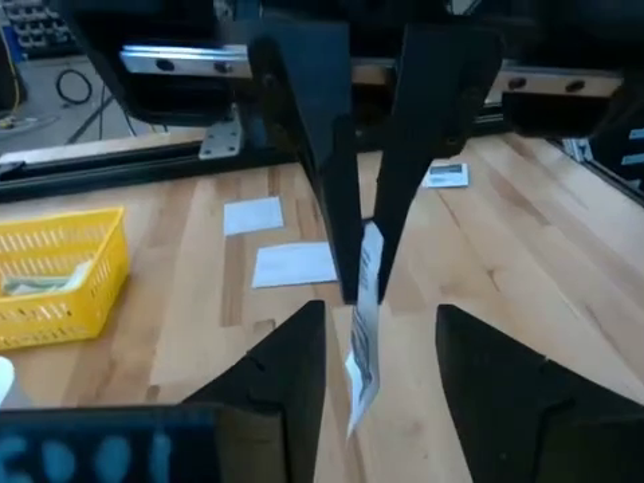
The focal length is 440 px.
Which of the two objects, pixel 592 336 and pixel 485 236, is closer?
pixel 592 336

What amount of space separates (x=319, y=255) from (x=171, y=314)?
133 mm

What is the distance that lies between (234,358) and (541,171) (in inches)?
15.37

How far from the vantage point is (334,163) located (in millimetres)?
121

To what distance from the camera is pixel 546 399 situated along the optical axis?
6.0 centimetres

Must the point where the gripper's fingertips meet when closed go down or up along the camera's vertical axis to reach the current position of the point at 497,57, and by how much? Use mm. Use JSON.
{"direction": "up", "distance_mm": 72}

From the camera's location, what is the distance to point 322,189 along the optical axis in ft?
0.395

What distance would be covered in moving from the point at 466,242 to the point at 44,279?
378mm

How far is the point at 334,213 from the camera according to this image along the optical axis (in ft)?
0.390

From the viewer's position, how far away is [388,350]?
296 millimetres

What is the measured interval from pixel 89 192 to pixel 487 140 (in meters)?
0.510

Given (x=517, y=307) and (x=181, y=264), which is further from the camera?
(x=181, y=264)

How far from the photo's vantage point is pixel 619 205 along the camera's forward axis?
0.407 m

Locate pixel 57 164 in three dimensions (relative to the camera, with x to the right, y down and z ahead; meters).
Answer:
(-0.345, -0.101, 0.584)

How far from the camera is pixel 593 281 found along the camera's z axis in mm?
329

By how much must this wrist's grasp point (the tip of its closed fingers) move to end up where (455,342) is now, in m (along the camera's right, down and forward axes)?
(0.012, 0.001, -0.020)

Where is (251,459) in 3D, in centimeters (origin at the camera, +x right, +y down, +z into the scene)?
(-0.8, 2.4, 4.9)

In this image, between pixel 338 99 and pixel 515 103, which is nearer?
pixel 338 99

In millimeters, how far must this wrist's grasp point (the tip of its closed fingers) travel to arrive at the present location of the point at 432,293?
241

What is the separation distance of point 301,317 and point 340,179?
43 mm

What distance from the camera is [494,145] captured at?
548mm

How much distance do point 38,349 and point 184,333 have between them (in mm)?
110

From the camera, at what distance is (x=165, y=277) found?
0.392 m

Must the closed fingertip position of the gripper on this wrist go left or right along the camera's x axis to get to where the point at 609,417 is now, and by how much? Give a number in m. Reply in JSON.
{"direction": "right", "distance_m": 0.021}

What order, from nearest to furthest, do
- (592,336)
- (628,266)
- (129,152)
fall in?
(592,336), (628,266), (129,152)

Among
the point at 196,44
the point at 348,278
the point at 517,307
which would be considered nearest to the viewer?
the point at 348,278

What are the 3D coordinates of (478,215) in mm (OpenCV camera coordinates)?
(155, -26, 421)
